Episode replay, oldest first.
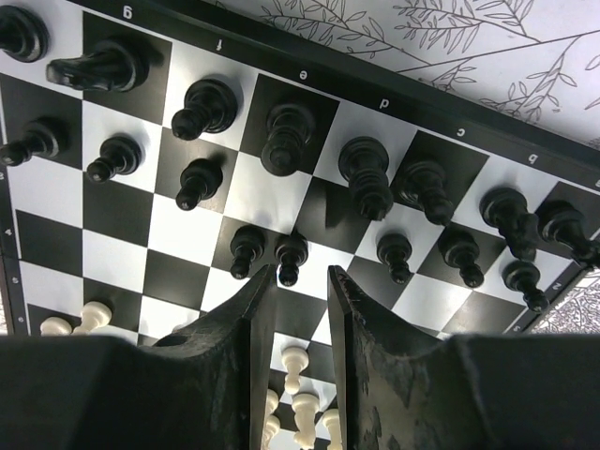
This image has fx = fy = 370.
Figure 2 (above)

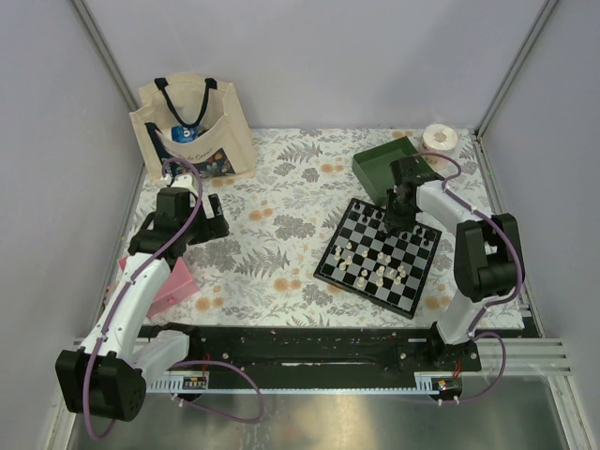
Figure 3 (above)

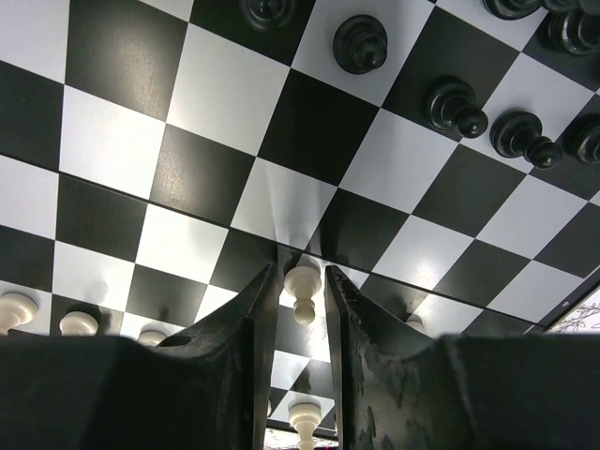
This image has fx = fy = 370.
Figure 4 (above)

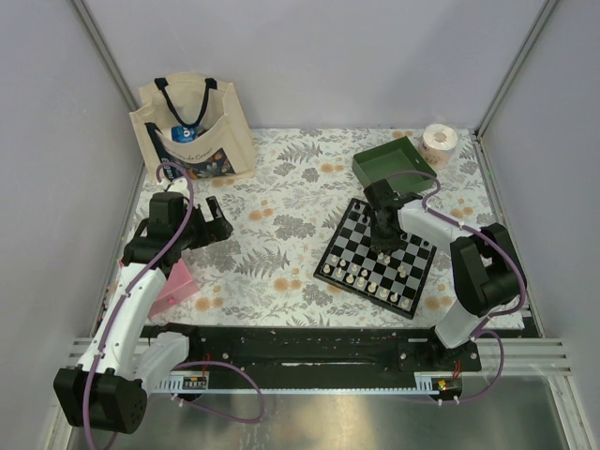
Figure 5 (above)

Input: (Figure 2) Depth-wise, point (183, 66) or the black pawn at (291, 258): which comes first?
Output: Point (183, 66).
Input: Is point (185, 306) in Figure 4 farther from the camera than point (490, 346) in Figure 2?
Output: Yep.
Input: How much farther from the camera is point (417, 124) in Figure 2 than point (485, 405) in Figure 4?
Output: 4.3 in.
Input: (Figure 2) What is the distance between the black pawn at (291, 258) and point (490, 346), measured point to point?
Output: 5.2 in.
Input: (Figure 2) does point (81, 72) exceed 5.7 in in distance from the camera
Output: Nope.
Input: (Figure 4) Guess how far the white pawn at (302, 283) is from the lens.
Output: 5.9 in.
